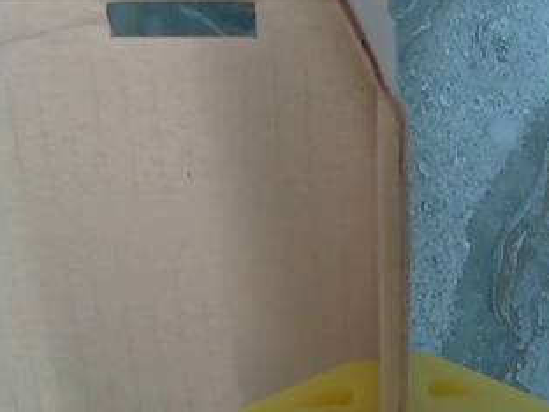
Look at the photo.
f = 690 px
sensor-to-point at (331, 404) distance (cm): 8.1
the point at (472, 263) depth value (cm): 21.8
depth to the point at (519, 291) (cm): 22.7
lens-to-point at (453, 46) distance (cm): 21.0
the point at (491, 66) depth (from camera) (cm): 21.6
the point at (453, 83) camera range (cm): 21.1
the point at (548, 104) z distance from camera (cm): 22.7
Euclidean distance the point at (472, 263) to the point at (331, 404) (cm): 14.9
